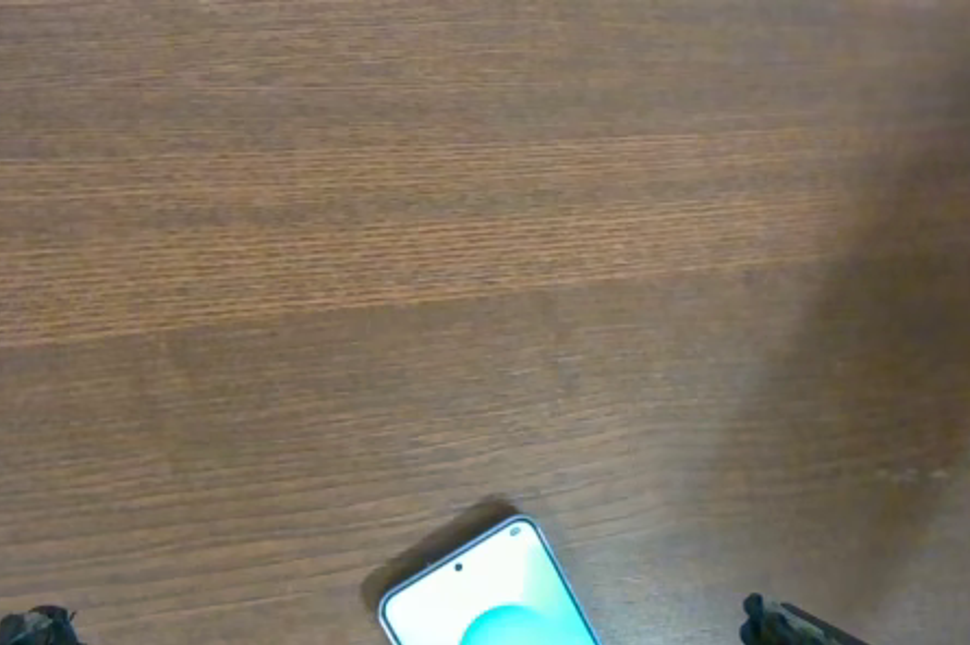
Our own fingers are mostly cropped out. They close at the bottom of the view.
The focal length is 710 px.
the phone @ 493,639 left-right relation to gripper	right
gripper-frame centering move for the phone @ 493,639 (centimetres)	2.9 to the right / 13.2 down
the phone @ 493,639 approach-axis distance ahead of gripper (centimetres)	13.2
